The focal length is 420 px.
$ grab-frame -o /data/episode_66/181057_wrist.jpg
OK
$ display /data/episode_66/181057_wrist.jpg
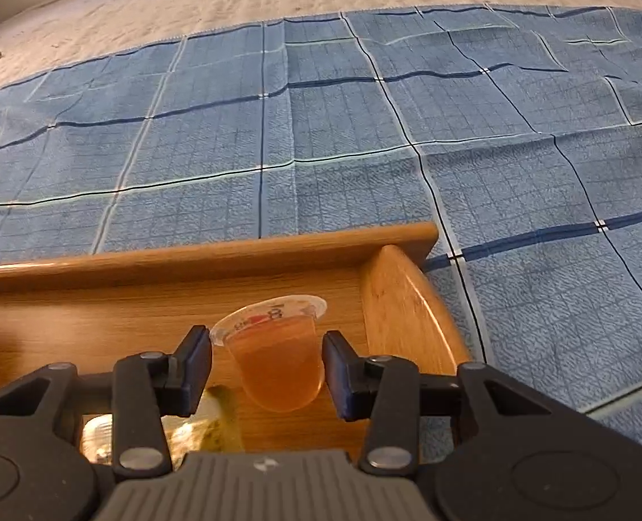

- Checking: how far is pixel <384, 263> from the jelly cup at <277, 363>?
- around 0.087 m
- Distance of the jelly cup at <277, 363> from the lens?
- around 0.133 m
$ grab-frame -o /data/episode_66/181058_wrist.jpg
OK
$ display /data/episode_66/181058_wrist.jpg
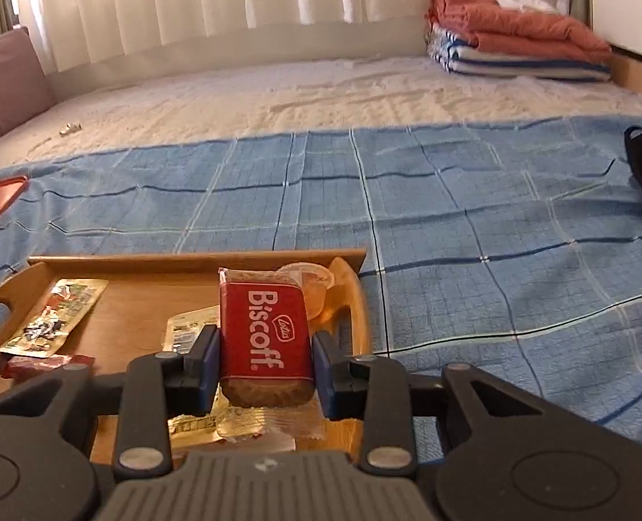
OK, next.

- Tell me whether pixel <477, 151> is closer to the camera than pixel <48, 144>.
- yes
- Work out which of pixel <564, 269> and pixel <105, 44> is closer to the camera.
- pixel <564, 269>
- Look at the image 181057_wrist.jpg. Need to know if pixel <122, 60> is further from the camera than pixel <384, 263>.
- yes
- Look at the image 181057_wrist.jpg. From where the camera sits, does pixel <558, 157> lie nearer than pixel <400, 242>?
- no
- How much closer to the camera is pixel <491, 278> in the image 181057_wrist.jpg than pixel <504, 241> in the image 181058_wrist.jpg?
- 0.204 m
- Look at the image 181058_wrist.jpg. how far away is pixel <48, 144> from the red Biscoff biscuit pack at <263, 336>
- around 1.075 m
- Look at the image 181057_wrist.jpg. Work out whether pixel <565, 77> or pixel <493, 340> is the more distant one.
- pixel <565, 77>
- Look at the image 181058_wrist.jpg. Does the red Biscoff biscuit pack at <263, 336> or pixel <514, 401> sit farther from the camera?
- the red Biscoff biscuit pack at <263, 336>
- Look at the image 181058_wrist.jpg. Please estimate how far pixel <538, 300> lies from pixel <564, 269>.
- around 0.058 m
